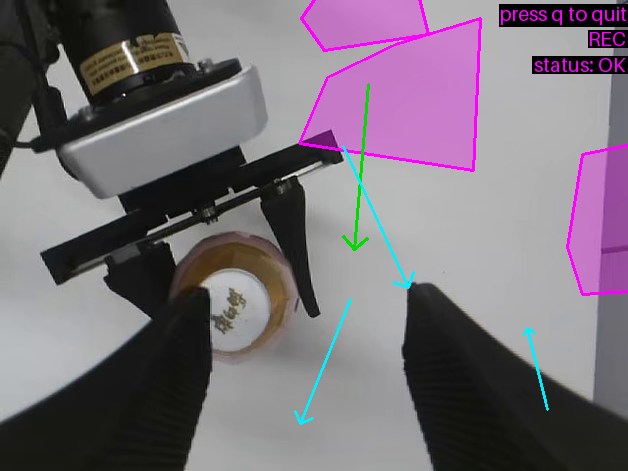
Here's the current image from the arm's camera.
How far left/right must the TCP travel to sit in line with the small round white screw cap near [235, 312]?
left by 3 centimeters
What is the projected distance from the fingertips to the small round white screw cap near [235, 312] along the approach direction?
4 centimeters
